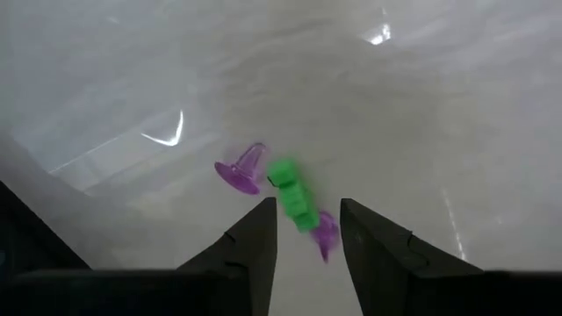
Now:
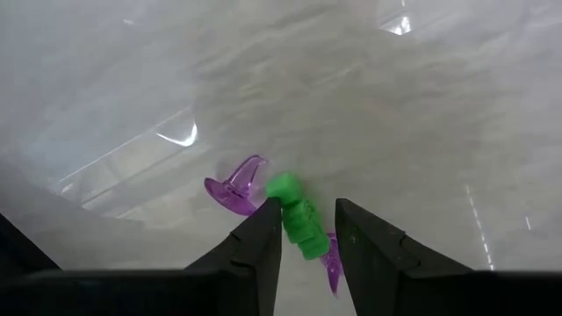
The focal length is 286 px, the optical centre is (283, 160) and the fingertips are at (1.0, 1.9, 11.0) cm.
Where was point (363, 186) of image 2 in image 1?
[350, 172]
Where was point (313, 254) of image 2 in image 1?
[305, 226]
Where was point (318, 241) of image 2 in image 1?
[311, 216]
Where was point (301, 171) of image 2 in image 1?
[297, 158]
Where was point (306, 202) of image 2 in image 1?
[301, 183]
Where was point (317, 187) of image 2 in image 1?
[310, 171]
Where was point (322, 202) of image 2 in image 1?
[315, 184]
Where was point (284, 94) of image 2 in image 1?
[285, 92]
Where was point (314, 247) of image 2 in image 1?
[307, 220]
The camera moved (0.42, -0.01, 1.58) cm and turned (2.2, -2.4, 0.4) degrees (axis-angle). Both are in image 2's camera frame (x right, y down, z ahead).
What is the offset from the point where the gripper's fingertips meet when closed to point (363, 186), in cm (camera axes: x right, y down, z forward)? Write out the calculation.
Match in image 1: (350, 172)
Lens distortion: small
Without the rotation = (350, 172) rotated by (-2.2, 2.4, -0.4) degrees = (363, 183)
Shift in y = 183 − 186 = -3 px, too small to triangulate
Depth by eye ≈ 11.1 cm
Right of the camera = (x − centre x) × depth ÷ focal length = (363 − 283) × 11.1 ÷ 286 = 3.1 cm
Down from the camera = (y − centre y) × depth ÷ focal length = (186 − 160) × 11.1 ÷ 286 = 1.0 cm
From the fingertips = (right, down, depth) − fingertips = (3.1, 1.0, 11.1) − (1.0, 1.9, 11.0) = (2.1, -0.9, 0.1) cm
Between the fingers? maybe
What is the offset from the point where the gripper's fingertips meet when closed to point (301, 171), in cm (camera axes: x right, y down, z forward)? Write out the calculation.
Match in image 1: (297, 158)
Lens distortion: small
Without the rotation = (297, 158) rotated by (-2.2, 2.4, -0.4) degrees = (309, 169)
Shift in x = 309 − 301 = 8 px, too small to triangulate
Depth by eye ≈ 11.1 cm
Right of the camera = (x − centre x) × depth ÷ focal length = (301 − 283) × 11.1 ÷ 286 = 0.7 cm
Down from the camera = (y − centre y) × depth ÷ focal length = (171 − 160) × 11.1 ÷ 286 = 0.4 cm
From the fingertips = (right, down, depth) − fingertips = (0.7, 0.4, 11.1) − (1.0, 1.9, 11.0) = (-0.3, -1.5, 0.1) cm
Between the fingers? maybe
